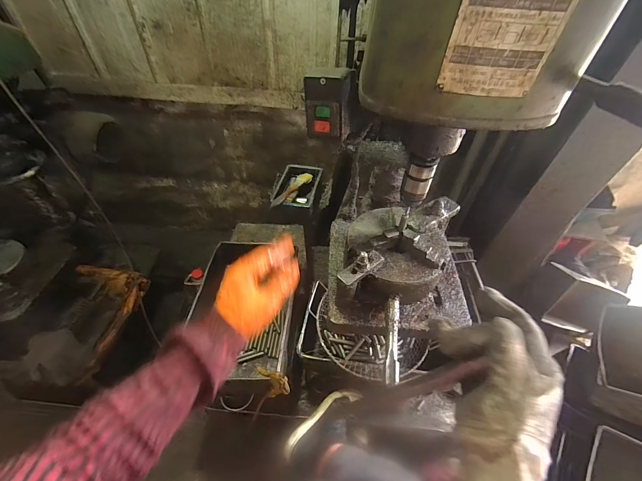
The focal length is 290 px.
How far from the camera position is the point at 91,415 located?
1.066ft

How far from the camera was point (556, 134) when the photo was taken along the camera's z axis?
111.2 centimetres

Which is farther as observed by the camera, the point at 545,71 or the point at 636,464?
the point at 636,464

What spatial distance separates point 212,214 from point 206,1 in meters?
1.188

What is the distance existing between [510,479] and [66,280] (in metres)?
1.307

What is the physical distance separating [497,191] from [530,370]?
1358 mm

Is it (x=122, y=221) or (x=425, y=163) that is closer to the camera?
(x=425, y=163)

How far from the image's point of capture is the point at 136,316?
118.6 cm

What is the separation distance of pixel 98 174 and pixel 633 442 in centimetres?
237.9

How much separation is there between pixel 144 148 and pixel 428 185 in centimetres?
159.4

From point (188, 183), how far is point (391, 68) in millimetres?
1670

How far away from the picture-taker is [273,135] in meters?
1.459

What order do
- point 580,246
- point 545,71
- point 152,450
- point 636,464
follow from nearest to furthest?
point 545,71 → point 152,450 → point 636,464 → point 580,246

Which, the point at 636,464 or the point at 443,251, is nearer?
the point at 443,251

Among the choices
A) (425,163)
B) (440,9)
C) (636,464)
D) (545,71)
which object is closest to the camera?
(440,9)

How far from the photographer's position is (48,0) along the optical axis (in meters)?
1.093

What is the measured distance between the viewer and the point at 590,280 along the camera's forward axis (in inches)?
57.91

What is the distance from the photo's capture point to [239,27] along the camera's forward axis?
107.7 centimetres

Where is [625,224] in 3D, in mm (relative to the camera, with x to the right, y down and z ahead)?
(1848, -98, 1789)

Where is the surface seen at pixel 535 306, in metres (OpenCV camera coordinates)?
(1.039, 0.318, 1.427)

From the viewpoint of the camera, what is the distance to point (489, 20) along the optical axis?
23.8 centimetres

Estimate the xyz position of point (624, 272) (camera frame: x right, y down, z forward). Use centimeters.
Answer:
(171.8, 18.4, 166.8)

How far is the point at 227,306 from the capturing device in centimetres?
39.7
